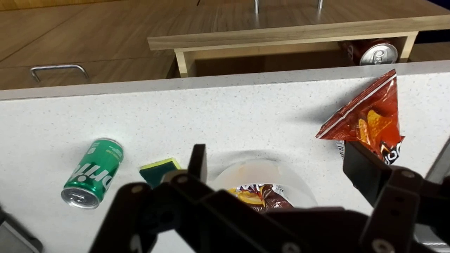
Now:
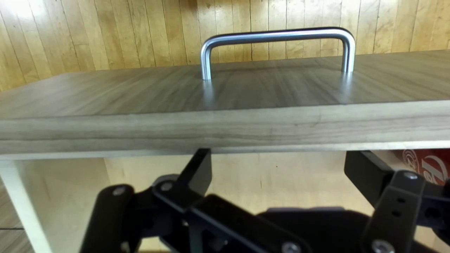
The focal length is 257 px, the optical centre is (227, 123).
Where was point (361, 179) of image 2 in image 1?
on the gripper
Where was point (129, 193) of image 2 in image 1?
on the gripper
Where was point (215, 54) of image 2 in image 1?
out of view
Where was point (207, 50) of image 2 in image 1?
out of view
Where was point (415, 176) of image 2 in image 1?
on the gripper
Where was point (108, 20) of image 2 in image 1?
out of view
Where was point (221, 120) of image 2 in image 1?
out of view
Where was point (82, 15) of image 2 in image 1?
out of view
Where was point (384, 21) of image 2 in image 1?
out of view
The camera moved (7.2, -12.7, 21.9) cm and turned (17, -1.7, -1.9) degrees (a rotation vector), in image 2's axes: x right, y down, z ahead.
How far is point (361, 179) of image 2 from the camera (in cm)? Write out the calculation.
Match in image 1: it moves with the camera, so can't triangulate
Depth by eye ≈ 13.8 cm
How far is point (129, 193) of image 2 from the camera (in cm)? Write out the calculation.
Match in image 1: it moves with the camera, so can't triangulate
Depth by eye ≈ 10.3 cm
